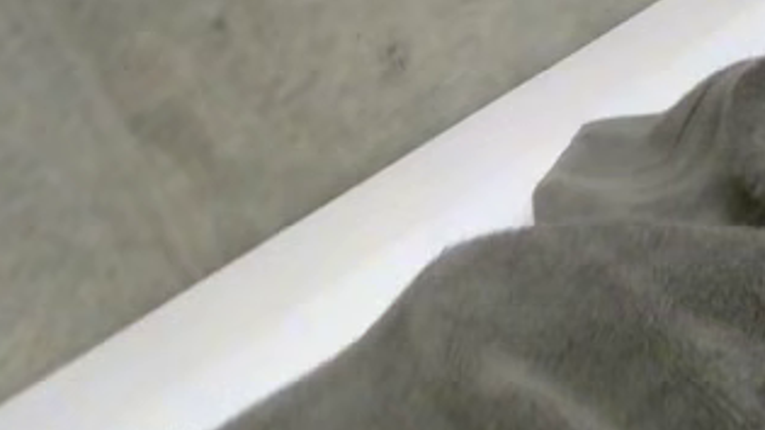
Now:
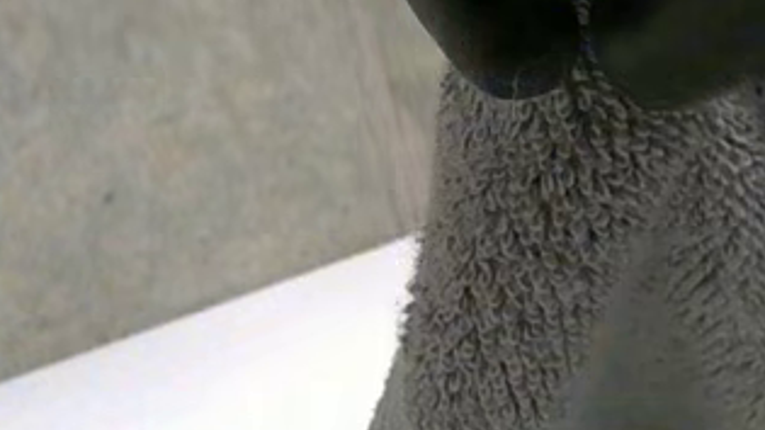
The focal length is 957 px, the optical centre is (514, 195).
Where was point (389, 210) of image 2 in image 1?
[166, 260]
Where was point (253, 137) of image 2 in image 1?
out of view
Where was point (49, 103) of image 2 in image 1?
out of view
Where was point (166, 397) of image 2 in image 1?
out of view
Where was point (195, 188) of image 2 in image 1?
out of view
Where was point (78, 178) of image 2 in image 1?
out of view
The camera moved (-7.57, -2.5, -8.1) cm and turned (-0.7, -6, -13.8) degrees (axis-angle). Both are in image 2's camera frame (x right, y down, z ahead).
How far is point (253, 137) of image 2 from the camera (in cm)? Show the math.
Same point in image 1: out of view, so can't triangulate
Depth by eye ~ 70.6 cm
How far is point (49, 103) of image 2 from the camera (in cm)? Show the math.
Same point in image 1: out of view, so can't triangulate
Depth by eye ~ 63.9 cm
